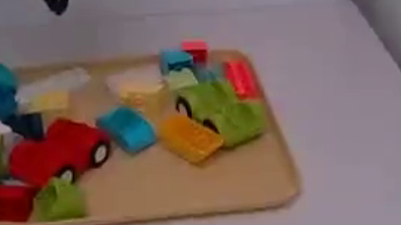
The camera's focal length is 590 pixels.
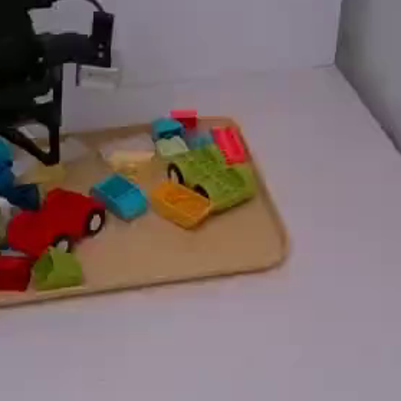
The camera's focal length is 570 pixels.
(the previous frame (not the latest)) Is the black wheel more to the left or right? left
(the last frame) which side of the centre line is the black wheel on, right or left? left
